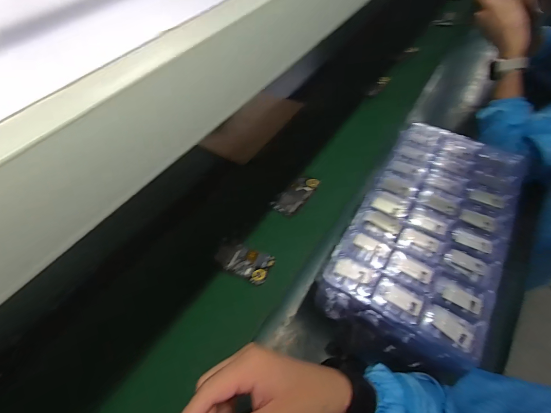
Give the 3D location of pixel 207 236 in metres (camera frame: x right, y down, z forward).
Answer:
(-0.151, 0.067, 0.649)

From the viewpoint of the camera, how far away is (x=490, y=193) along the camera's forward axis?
481 millimetres

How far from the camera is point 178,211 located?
2.120ft

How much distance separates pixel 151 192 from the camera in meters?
0.637

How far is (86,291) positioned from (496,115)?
0.934 meters

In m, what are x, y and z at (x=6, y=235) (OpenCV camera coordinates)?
(-0.104, 0.011, 0.113)

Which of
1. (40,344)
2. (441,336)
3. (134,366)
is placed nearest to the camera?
(441,336)

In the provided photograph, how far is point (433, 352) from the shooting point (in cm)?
36.9

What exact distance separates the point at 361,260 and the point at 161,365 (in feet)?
1.508

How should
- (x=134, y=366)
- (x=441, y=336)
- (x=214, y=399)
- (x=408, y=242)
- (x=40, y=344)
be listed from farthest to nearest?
1. (x=134, y=366)
2. (x=40, y=344)
3. (x=408, y=242)
4. (x=441, y=336)
5. (x=214, y=399)

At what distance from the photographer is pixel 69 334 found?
53.8cm

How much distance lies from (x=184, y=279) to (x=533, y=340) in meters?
1.129

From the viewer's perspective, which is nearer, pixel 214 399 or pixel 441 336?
pixel 214 399

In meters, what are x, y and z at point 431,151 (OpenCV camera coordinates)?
(0.288, -0.102, 0.541)

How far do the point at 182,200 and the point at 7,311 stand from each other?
350 millimetres

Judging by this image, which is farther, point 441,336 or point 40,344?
point 40,344

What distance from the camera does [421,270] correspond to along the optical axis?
0.407m

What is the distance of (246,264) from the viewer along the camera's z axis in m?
0.585

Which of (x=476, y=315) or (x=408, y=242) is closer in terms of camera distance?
(x=476, y=315)

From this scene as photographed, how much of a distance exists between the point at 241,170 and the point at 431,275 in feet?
1.424

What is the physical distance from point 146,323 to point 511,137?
860 millimetres

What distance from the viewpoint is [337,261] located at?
0.421 meters

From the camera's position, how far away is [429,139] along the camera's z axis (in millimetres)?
568
